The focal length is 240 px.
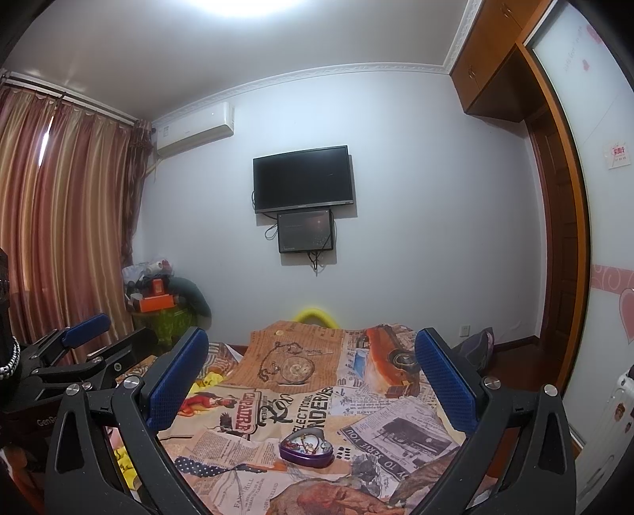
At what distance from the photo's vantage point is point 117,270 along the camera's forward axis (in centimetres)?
162.7

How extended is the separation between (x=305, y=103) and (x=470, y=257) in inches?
70.23

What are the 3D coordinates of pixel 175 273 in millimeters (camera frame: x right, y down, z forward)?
(-1224, 107, 2016)

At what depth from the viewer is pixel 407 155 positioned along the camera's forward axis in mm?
1600

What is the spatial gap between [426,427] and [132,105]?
2938 mm

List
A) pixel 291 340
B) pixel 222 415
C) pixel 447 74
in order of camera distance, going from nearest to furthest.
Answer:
pixel 222 415 → pixel 291 340 → pixel 447 74

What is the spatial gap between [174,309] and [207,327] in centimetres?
39.6

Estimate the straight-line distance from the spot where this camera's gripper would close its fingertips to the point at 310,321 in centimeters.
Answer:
173.7

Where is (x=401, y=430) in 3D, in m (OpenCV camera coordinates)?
(0.202, 0.367, 0.416)

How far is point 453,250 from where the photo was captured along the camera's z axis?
1582mm

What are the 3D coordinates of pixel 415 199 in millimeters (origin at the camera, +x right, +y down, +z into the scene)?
(770, -456, 1614)

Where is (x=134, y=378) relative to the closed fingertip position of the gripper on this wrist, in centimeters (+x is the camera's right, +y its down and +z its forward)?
(-7.4, 1.3, -5.4)

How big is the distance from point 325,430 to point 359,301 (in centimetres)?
132.9

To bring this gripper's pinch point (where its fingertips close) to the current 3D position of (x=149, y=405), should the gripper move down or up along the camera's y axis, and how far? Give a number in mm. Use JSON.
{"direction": "down", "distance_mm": 17}

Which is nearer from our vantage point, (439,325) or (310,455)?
(310,455)

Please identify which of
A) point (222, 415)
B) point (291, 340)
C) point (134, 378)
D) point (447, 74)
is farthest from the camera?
point (447, 74)

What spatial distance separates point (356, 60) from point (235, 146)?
4.261 ft

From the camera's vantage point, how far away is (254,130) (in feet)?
5.949

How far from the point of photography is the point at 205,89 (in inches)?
67.03

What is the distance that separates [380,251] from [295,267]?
0.634 metres

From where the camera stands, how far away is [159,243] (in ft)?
6.704

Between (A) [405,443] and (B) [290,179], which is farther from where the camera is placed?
(B) [290,179]

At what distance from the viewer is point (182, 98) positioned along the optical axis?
174.4 cm

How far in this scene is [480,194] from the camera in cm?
150.3

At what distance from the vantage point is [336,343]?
104.3 cm

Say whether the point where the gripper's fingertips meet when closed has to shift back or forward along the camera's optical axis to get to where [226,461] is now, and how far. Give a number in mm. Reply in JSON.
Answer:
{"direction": "forward", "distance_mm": 222}

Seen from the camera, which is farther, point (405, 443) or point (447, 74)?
point (447, 74)
